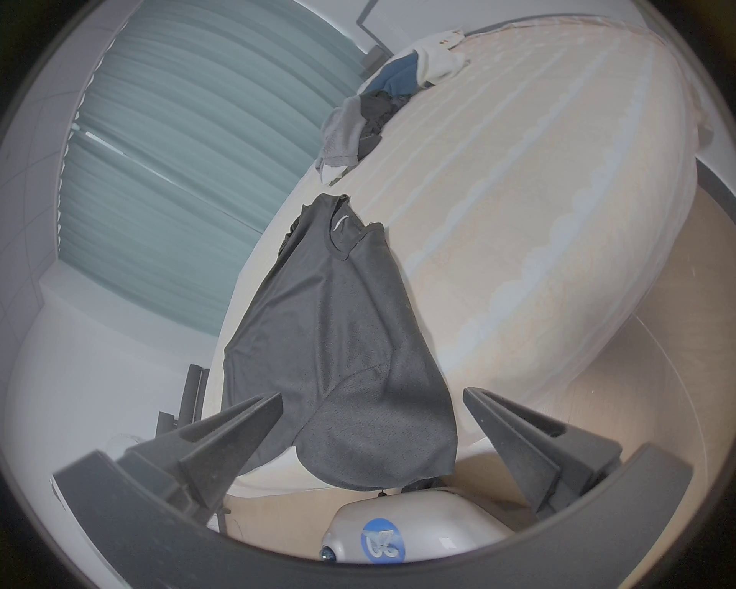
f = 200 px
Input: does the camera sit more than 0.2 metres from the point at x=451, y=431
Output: no
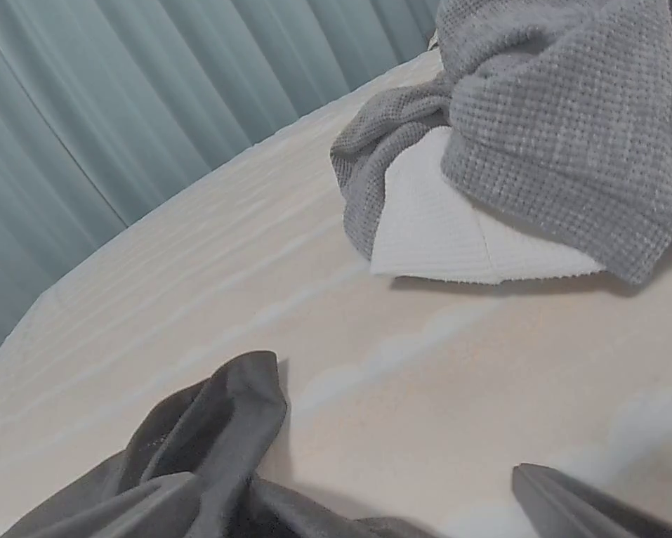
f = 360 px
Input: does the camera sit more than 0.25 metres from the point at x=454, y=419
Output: no
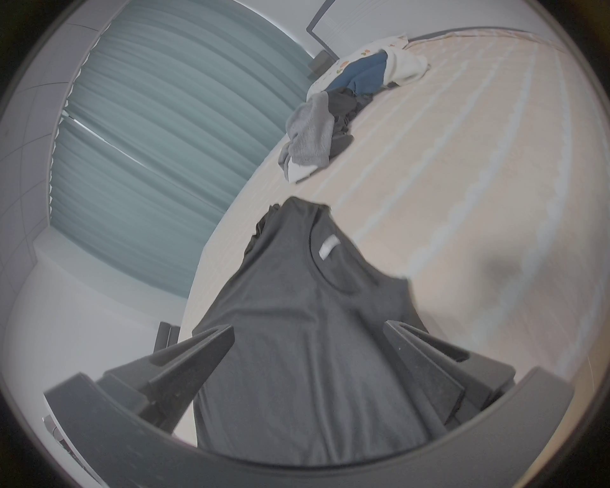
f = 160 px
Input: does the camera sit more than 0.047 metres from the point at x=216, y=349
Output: yes
